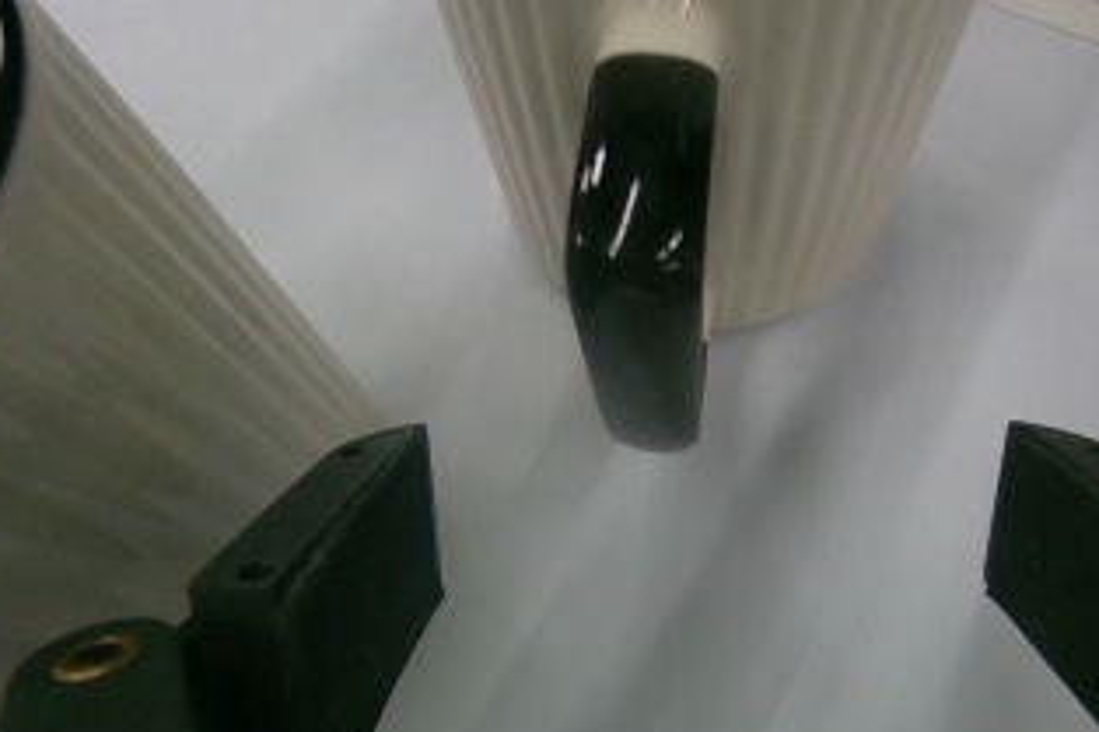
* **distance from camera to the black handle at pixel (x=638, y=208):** 7.9 centimeters.
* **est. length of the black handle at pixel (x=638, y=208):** 4.9 centimeters.
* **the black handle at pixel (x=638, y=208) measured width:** 1.4 centimeters.
